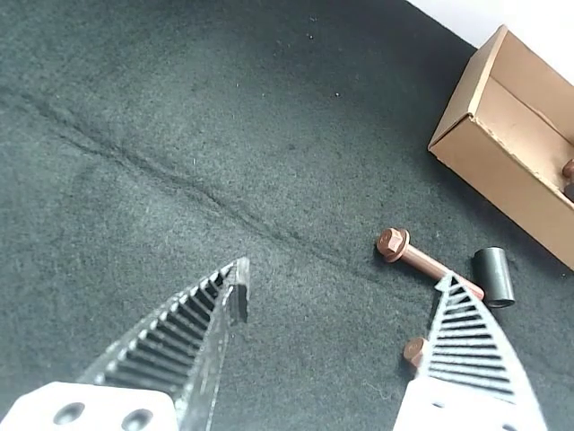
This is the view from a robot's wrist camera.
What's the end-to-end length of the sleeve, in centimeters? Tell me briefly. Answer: In real life, the sleeve is about 4.3 centimeters long.
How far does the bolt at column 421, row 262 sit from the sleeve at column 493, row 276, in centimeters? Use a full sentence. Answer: The distance from the sleeve to the bolt is 6.0 centimeters.
